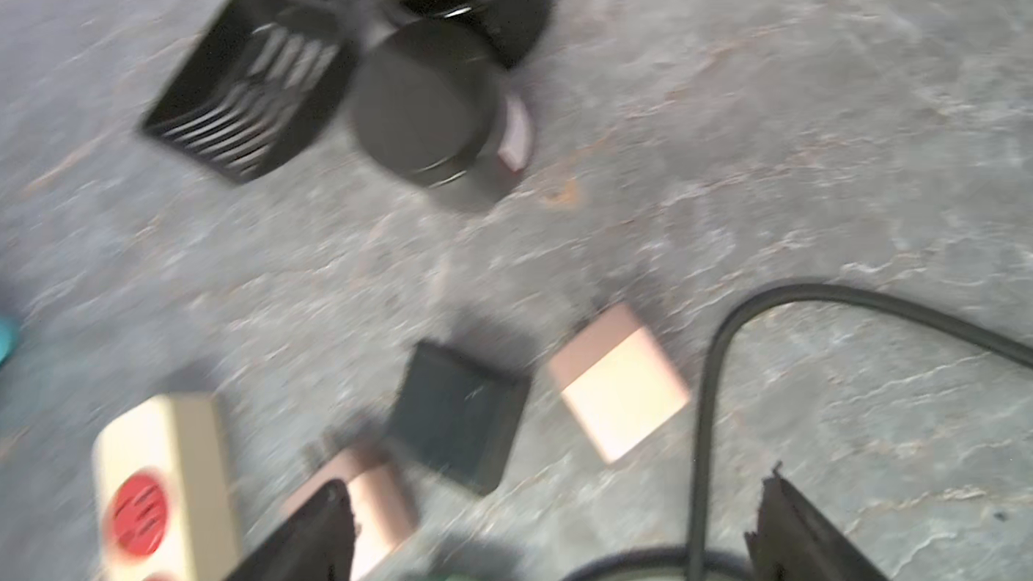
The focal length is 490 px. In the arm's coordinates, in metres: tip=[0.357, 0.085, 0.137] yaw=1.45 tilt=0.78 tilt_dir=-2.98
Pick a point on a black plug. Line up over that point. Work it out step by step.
Black plug: pixel (454, 413)
Going straight down, the gripper lands at: (620, 448)
Gap right in the picture ≈ -0.070 m
Gap up in the picture ≈ 0.011 m
Picture right, in the arm's axes = (cos(yaw), sin(yaw)) = (cos(1.45), sin(1.45)) = (0.121, 0.993)
Picture up, in the arm's axes = (-sin(yaw), cos(yaw)) = (-0.993, 0.121)
Move = gap right × picture right + gap up × picture up = -0.070 × (0.121, 0.993) + 0.011 × (-0.993, 0.121) = (-0.019, -0.068) m
New position = tip + move = (0.357, 0.085) + (-0.019, -0.068) = (0.338, 0.017) m
Distance to move = √((-0.019)² + (-0.068)²) = 0.071 m
Lined up to begin with (within 0.02 m)? 0.071 ≥ 0.02, so no
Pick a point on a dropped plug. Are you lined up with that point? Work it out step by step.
Dropped plug: pixel (616, 384)
Going straight down, the gripper lands at: (620, 448)
Gap right in the picture ≈ 0.000 m
Gap up in the picture ≈ 0.023 m
Picture right, in the arm's axes = (cos(yaw), sin(yaw)) = (cos(1.45), sin(1.45)) = (0.121, 0.993)
Picture up, in the arm's axes = (-sin(yaw), cos(yaw)) = (-0.993, 0.121)
Move = gap right × picture right + gap up × picture up = 0.000 × (0.121, 0.993) + 0.023 × (-0.993, 0.121) = (-0.023, 0.003) m
New position = tip + move = (0.357, 0.085) + (-0.023, 0.003) = (0.334, 0.088) m
Distance to move = √((-0.023)² + 0.003²) = 0.023 m
Lined up (within 0.02 m)? 0.023 ≥ 0.02, so no
